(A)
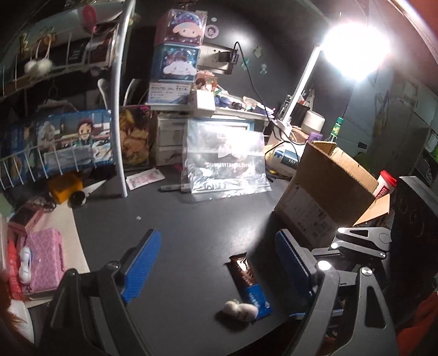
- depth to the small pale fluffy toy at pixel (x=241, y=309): 17 centimetres.
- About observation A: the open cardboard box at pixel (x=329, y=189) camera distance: 24 centimetres.
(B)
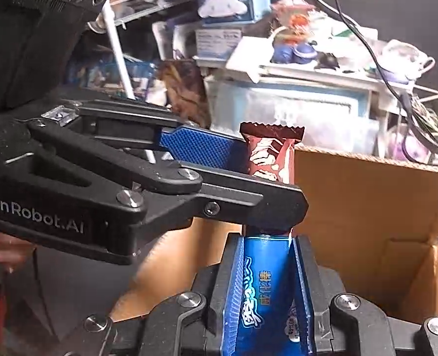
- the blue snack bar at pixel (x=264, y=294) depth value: 11 centimetres.
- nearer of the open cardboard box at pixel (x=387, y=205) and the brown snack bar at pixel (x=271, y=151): The brown snack bar.
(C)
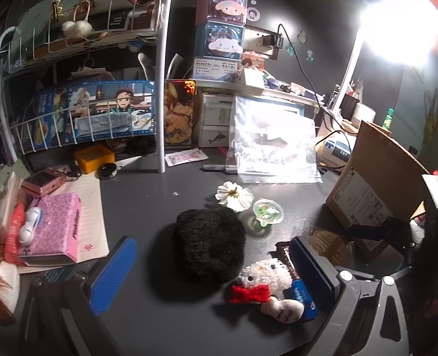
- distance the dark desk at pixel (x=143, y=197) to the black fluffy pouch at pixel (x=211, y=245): 16 centimetres.
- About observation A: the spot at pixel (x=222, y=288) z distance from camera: 22 centimetres.
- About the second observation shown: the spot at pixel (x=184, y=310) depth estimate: 8 centimetres.
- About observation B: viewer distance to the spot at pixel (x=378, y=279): 23 centimetres.
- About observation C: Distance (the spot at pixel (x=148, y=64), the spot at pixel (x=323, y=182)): 49 centimetres.
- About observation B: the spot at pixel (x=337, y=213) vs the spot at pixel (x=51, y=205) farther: The spot at pixel (x=337, y=213).
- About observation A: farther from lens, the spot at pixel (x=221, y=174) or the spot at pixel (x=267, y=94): The spot at pixel (x=267, y=94).
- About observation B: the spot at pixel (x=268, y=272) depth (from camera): 11 centimetres.
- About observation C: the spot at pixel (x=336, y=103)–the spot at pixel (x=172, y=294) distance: 61 centimetres.
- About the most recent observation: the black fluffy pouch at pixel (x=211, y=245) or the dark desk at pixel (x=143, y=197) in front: The black fluffy pouch.
